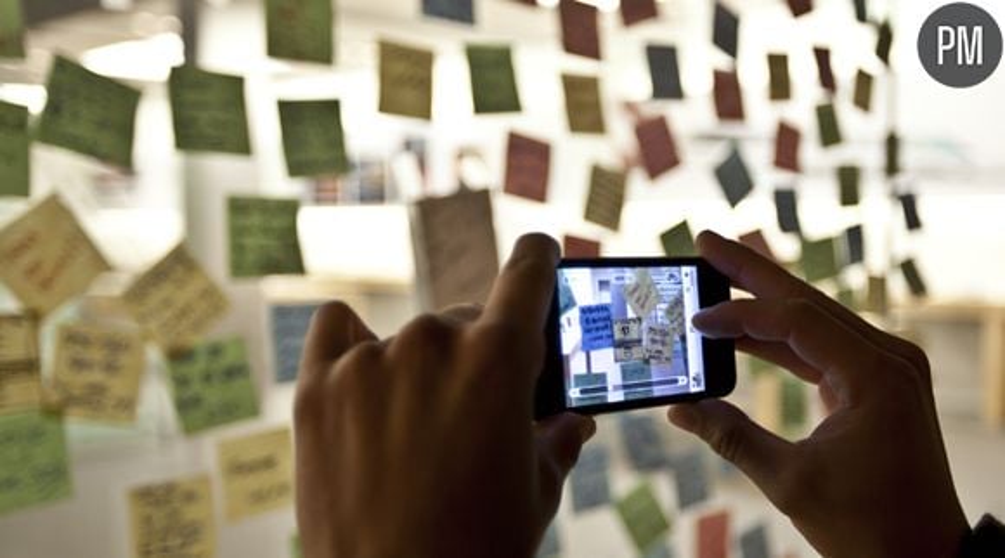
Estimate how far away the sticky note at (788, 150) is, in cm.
115.9
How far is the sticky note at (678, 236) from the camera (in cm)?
98.0
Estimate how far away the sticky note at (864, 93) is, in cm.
122.3
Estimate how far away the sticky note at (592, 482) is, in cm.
101.7
